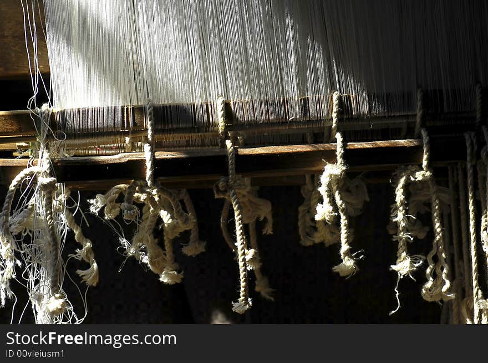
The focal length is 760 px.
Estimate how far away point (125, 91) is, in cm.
109.3
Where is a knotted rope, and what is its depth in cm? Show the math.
Location: (335, 192)
Endpoints: (333, 94), (341, 275)
Apparent span = sqrt((341 - 333)^2 + (275 - 94)^2) = 181 px
Actual span: about 25.7 cm
Distance = focal length * actual span / apparent span = 760 * 25.7 / 181 = 107.9 cm
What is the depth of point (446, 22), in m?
1.092
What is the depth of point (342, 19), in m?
1.088
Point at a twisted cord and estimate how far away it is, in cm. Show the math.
Location: (472, 224)
Endpoints: (469, 132), (476, 323)
Apparent span = sqrt((476 - 469)^2 + (323 - 132)^2) = 191 px
Actual span: about 27.3 cm
Distance = focal length * actual span / apparent span = 760 * 27.3 / 191 = 108.6 cm
